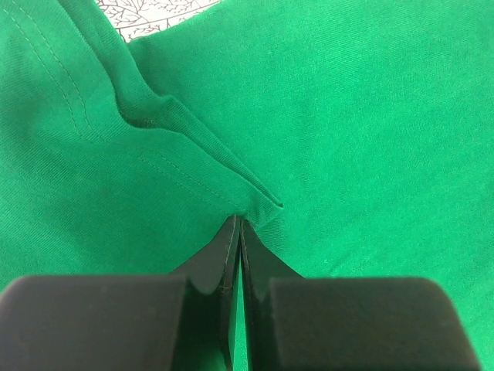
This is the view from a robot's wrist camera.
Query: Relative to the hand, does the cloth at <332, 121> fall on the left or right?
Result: Right, judging by the image.
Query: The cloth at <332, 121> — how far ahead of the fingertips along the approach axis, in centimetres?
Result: Still 3 centimeters.
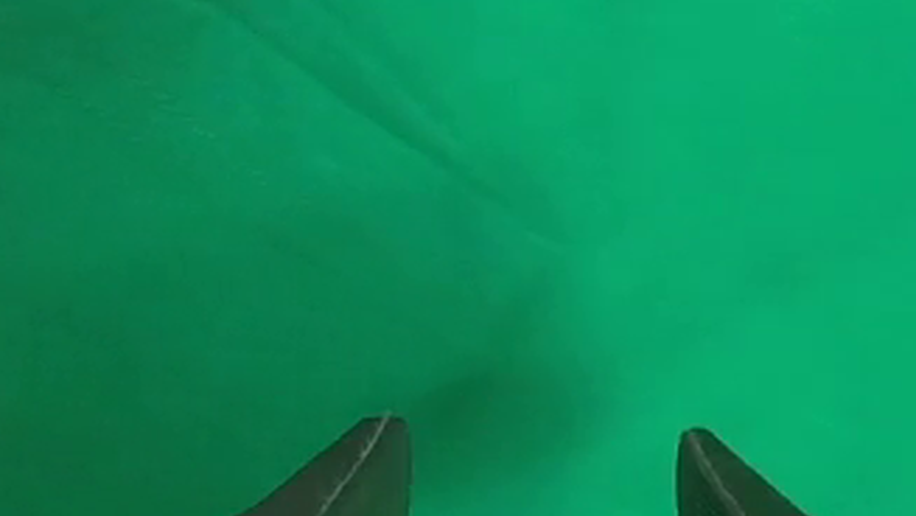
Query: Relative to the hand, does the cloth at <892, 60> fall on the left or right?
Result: Right, judging by the image.
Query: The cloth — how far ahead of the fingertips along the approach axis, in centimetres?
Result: Still 6 centimeters.
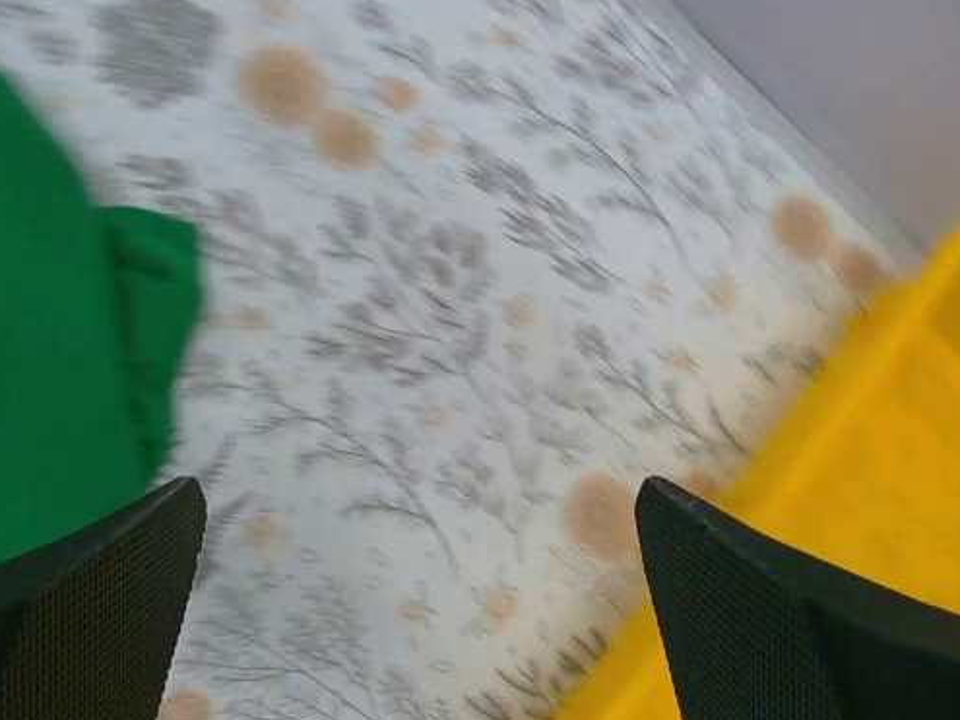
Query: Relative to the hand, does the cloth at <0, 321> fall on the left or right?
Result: Left, judging by the image.
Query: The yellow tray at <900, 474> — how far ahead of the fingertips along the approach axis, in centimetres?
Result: Still 15 centimeters.
